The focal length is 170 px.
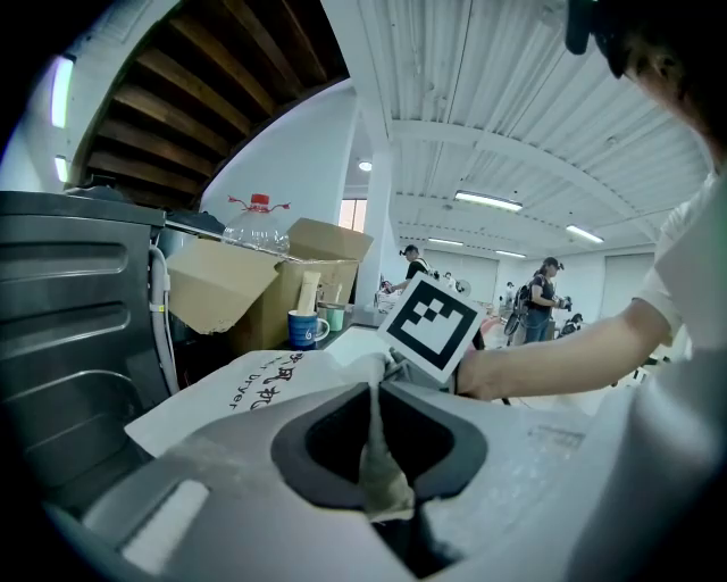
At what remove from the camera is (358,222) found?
3896 millimetres

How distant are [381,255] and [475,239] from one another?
3.458 m

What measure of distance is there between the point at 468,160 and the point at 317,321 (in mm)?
2725

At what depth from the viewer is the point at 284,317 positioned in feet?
1.539

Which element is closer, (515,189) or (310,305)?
(310,305)

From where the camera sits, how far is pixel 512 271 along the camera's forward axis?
3.825 metres

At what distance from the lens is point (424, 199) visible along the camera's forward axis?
3019mm

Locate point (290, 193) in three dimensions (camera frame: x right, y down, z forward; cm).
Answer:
(-60.0, -78.3, 113.3)

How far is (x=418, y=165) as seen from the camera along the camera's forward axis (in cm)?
214.6

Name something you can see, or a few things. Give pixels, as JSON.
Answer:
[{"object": "bag", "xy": [375, 455]}]

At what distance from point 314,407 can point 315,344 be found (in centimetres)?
39.3

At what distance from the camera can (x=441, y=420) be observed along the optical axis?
0.197ft

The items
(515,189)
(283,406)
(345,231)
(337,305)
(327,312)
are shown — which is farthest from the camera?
(515,189)

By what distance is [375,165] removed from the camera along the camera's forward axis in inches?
70.24

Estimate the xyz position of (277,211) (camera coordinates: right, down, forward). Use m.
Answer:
(-0.706, -0.653, 1.164)

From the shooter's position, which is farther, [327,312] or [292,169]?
[292,169]

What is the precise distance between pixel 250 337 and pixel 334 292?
1.074 ft

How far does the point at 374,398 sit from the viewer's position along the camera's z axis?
98mm
